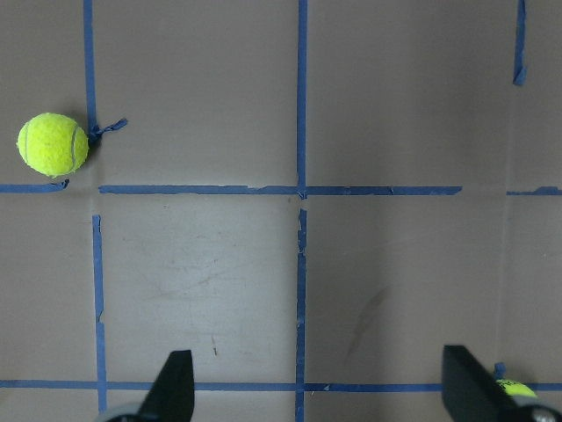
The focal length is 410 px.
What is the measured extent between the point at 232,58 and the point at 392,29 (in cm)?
18.2

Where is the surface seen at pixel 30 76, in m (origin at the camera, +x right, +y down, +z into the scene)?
(-0.289, -0.151, 0.460)

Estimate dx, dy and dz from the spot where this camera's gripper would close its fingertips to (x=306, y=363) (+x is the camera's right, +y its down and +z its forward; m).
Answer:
(0.015, 0.128, 0.333)

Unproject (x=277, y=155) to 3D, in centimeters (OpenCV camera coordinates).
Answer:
(-0.8, -6.3, 46.8)

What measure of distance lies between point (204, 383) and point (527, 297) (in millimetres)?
403

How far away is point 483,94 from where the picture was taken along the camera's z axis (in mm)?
461

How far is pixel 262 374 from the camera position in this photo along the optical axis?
1.624 feet

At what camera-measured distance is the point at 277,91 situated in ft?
1.514

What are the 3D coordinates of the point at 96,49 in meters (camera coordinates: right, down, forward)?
(-0.213, -0.181, 0.457)

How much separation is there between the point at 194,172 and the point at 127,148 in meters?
0.081

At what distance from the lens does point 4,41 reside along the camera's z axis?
0.456 m

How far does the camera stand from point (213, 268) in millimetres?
482

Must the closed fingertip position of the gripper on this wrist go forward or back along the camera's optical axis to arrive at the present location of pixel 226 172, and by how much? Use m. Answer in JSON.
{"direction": "forward", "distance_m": 0.310}

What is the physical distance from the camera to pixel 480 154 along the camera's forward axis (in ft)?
1.534

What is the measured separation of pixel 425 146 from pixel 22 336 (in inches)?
20.93

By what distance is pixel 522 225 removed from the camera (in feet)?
1.561

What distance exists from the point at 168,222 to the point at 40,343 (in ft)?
0.713

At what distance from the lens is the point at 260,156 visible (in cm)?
46.8

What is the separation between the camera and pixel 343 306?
486mm

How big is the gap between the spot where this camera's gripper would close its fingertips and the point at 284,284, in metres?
0.325

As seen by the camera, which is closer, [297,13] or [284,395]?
[297,13]

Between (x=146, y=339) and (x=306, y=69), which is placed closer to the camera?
(x=306, y=69)

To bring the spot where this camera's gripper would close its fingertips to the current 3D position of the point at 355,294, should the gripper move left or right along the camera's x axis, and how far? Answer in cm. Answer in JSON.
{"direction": "right", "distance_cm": 7.2}

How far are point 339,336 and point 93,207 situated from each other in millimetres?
329

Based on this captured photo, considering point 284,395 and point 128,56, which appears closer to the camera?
point 128,56
